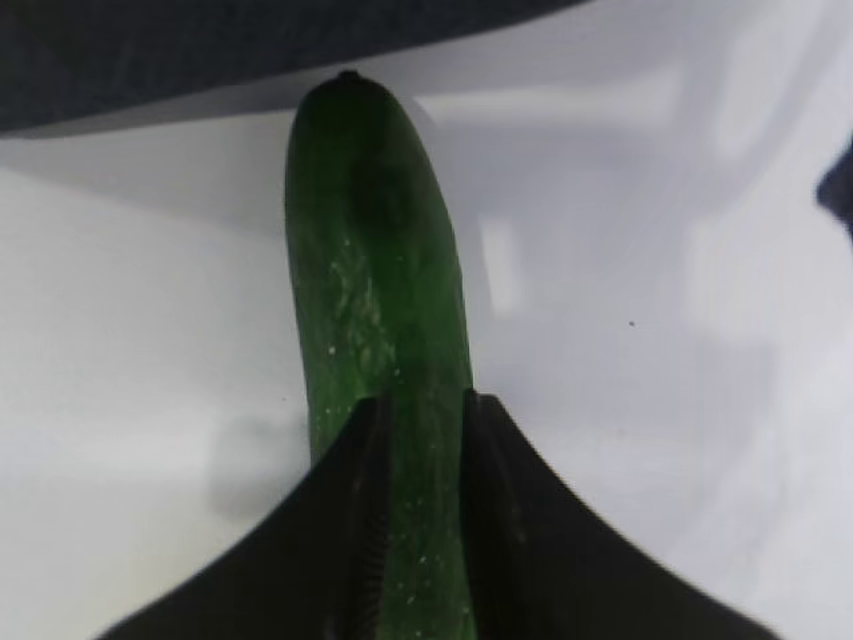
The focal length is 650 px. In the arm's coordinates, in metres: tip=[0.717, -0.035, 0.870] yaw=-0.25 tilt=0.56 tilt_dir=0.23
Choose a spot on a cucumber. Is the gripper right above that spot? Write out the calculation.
Cucumber: at (380, 347)
Going straight down, the gripper lands at: (423, 433)
Error right in the picture ≈ -0.007 m
Error up in the picture ≈ 0.016 m
Picture right, in the arm's axes = (cos(yaw), sin(yaw)) = (cos(-0.25), sin(-0.25)) = (0.969, -0.247)
Picture up, in the arm's axes = (-sin(yaw), cos(yaw)) = (0.247, 0.969)
Move = error right × picture right + error up × picture up = -0.007 × (0.969, -0.247) + 0.016 × (0.247, 0.969) = (-0.003, 0.017) m
New position = tip + move = (0.717, -0.035) + (-0.003, 0.017) = (0.714, -0.018) m
Distance to move = √((-0.003)² + 0.017²) = 0.017 m
Lined up (within 0.02 m)? 0.017 < 0.02, so yes
